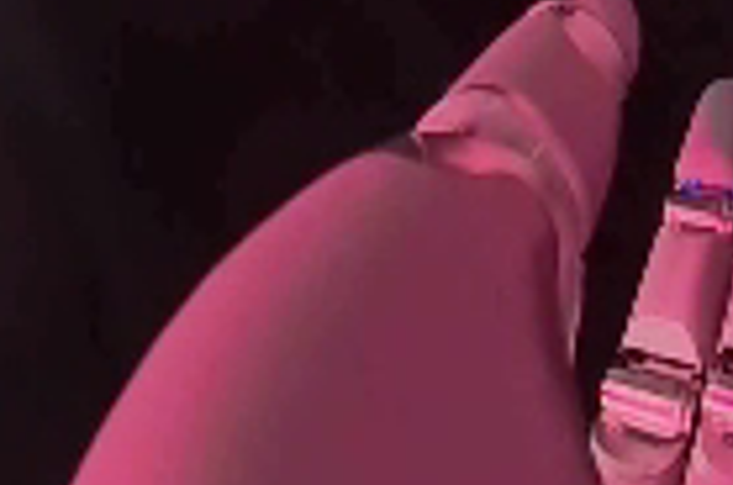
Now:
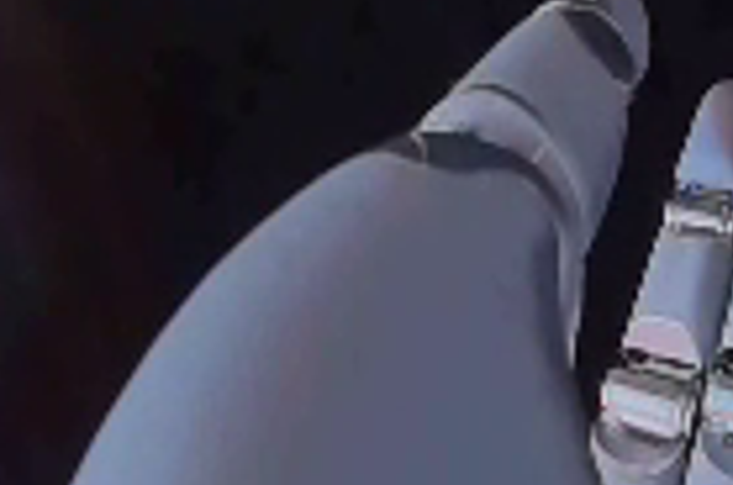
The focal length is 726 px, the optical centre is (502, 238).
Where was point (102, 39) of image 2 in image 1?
[95, 58]
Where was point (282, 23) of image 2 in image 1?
[272, 48]
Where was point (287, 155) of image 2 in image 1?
[275, 178]
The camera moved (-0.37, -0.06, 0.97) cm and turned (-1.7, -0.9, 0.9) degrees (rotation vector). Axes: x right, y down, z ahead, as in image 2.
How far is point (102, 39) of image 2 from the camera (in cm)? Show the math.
Same point in image 1: (95, 58)
Lens distortion: too large to triangulate
Depth ~ 69.9 cm
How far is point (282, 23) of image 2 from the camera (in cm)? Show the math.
Same point in image 1: (272, 48)
Lens distortion: too large to triangulate
Depth ~ 64.8 cm
